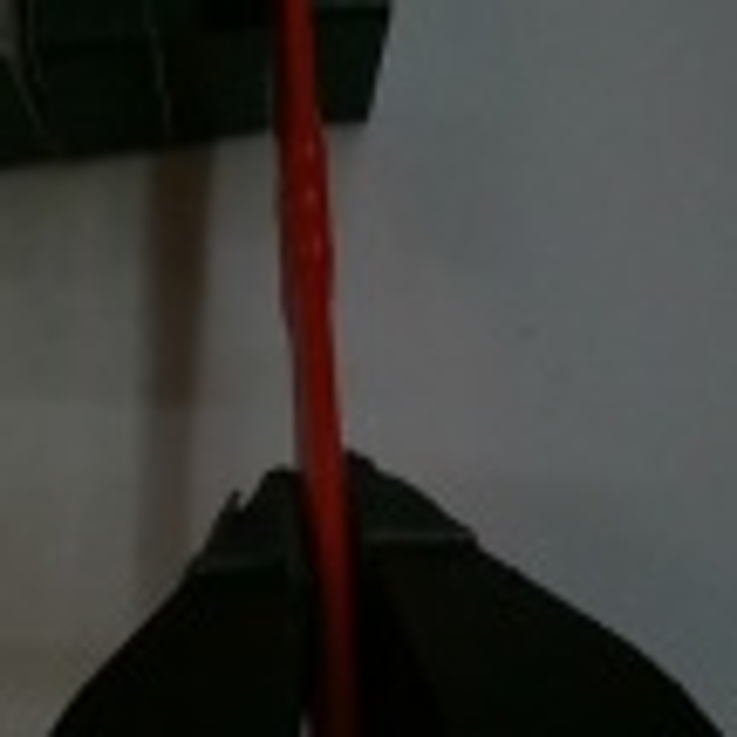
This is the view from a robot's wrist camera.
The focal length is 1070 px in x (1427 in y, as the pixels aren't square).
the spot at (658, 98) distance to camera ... 220 millimeters
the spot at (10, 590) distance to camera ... 198 millimeters
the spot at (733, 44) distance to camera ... 222 millimeters
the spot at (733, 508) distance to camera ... 209 millimeters
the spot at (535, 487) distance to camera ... 207 millimeters
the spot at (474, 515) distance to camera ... 206 millimeters
